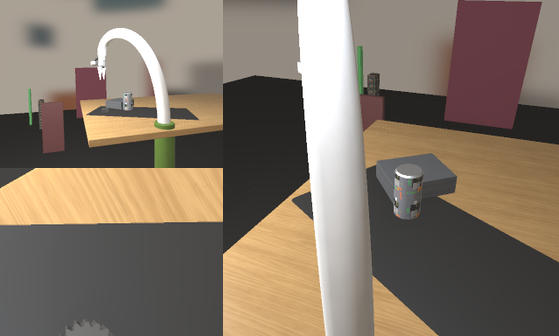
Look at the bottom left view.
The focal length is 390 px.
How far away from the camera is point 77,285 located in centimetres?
31.4

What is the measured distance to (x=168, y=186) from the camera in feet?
1.079

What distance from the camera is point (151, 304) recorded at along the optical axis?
1.053 feet

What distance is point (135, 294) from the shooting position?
32.0cm

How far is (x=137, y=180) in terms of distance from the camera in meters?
0.326

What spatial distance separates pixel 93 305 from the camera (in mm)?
315
